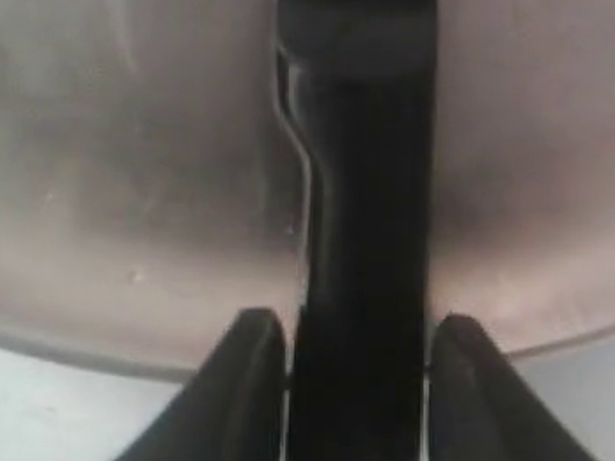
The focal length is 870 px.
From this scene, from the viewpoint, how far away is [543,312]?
0.136 meters

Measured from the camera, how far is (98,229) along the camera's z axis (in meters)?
0.133

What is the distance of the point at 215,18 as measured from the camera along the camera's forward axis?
123mm

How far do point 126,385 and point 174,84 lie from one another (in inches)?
2.29

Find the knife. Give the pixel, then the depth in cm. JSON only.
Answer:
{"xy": [351, 126], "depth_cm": 11.4}

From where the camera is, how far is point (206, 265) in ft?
0.441

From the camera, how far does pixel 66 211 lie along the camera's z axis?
132 mm

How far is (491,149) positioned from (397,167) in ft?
0.067

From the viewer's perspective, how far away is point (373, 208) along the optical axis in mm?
116

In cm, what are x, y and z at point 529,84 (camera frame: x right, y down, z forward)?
(3.2, -2.1, 12.4)

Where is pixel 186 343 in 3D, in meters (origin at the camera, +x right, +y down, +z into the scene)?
(-0.018, 0.017, 0.136)

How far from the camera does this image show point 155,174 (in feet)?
0.428

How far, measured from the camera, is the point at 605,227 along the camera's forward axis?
0.132 m

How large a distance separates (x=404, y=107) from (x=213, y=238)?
38mm

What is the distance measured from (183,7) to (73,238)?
1.51 inches
